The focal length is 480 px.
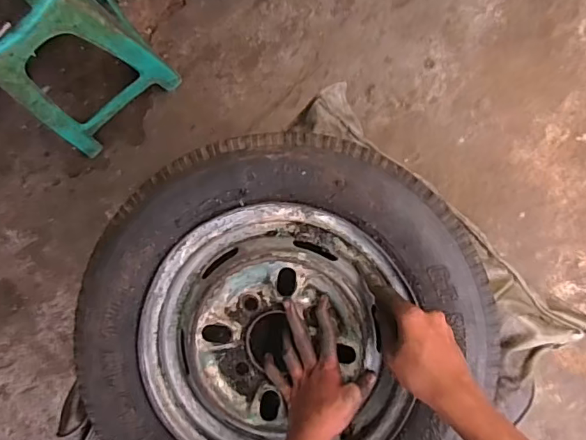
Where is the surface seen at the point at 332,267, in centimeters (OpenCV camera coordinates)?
(4.5, 5.6, 57.1)

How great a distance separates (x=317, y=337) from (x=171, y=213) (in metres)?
0.229

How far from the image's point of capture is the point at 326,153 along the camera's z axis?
0.561 meters

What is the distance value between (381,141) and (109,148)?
712mm

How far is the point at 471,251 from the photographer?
0.566 metres

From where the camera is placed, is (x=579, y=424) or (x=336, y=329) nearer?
(x=336, y=329)

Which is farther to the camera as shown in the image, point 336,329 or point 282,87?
point 282,87

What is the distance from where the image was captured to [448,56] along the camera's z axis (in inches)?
48.48

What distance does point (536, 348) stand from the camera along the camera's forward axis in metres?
0.657

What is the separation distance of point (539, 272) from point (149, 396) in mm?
973

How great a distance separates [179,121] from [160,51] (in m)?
0.194

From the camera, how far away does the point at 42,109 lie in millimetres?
1023

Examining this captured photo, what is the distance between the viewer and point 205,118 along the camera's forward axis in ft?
4.145

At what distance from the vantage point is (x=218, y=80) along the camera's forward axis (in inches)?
49.77

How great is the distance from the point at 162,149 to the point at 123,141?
11.1 cm

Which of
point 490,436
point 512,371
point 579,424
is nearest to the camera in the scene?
point 490,436

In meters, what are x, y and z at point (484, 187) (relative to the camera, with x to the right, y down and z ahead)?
(0.460, -0.077, 1.215)

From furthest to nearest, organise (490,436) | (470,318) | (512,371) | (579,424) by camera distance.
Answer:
(579,424) → (512,371) → (470,318) → (490,436)

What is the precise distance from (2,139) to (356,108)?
949mm

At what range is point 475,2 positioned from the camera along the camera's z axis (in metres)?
1.226

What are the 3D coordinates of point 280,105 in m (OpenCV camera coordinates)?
(-0.038, -0.294, 1.253)

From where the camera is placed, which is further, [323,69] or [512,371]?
[323,69]

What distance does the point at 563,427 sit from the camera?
46.15 inches
